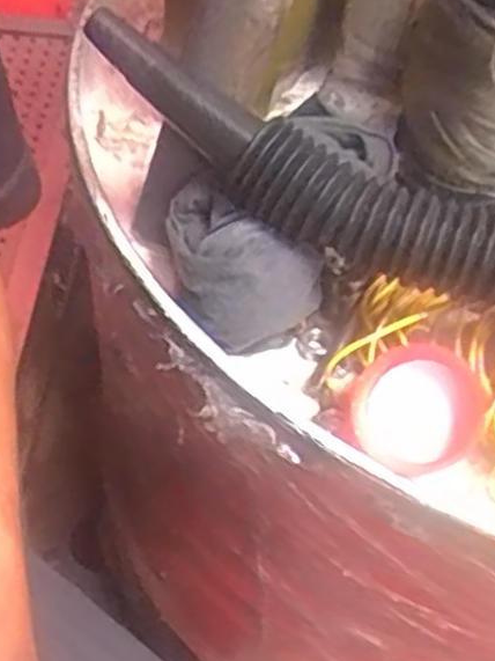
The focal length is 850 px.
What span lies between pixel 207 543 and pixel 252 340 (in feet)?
0.556

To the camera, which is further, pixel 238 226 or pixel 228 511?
pixel 228 511

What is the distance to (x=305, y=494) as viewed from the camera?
340 mm

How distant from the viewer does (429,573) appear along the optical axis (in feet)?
1.086

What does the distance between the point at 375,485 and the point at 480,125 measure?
15.3 centimetres

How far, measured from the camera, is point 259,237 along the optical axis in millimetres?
318

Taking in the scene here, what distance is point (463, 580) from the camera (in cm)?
32.4

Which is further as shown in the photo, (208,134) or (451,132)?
(451,132)

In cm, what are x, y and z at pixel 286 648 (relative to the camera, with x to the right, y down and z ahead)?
(2.1, 17.5, 46.0)

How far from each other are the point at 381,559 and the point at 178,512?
0.151 meters

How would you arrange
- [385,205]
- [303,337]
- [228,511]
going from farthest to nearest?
[228,511], [303,337], [385,205]

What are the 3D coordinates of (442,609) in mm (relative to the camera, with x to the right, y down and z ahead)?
(79, 114, 348)

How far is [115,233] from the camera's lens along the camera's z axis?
1.193 ft

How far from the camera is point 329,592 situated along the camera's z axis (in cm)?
38.7

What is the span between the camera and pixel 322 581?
0.385m

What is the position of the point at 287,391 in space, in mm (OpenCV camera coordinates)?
(16, 25, 341)

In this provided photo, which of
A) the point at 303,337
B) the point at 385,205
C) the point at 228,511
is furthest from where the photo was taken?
the point at 228,511

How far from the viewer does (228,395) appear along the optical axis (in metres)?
0.323

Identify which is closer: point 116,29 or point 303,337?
point 116,29

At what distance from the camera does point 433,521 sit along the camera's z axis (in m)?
0.303

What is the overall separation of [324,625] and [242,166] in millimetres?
231

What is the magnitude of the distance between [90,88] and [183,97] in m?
0.154

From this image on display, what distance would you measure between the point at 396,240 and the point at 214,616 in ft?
0.955
